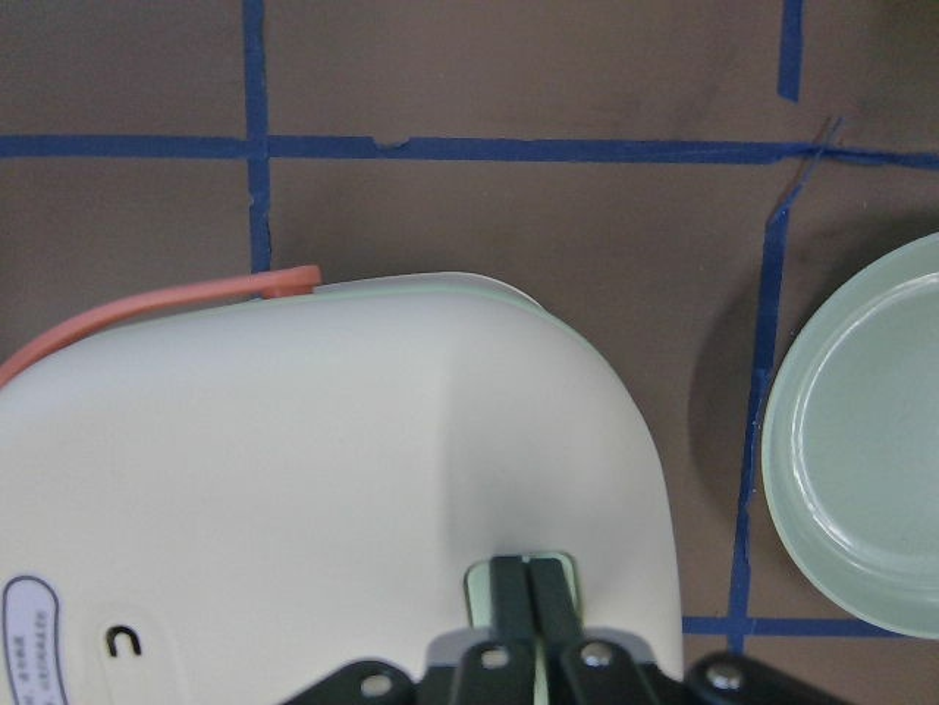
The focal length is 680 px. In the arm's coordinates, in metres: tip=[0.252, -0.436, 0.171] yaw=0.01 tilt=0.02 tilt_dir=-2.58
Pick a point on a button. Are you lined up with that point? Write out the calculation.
Button: at (481, 591)
Going straight down, the gripper lands at: (502, 423)
Gap right in the picture ~ -0.010 m
Gap up in the picture ~ 0.004 m
Picture right, in the arm's axes = (cos(yaw), sin(yaw)) = (cos(0.01), sin(0.01)) = (1.000, 0.010)
Picture up, in the arm's axes = (-sin(yaw), cos(yaw)) = (-0.010, 1.000)
Move = gap right * picture right + gap up * picture up = -0.010 * (1.000, 0.010) + 0.004 * (-0.010, 1.000) = (-0.010, 0.004) m
Goal = tip + move = (0.252, -0.436) + (-0.010, 0.004) = (0.242, -0.432) m
Distance to move = sqrt((-0.010)**2 + 0.004**2) = 0.011 m
Lined up (within 0.02 m)? 0.011 < 0.02, so yes
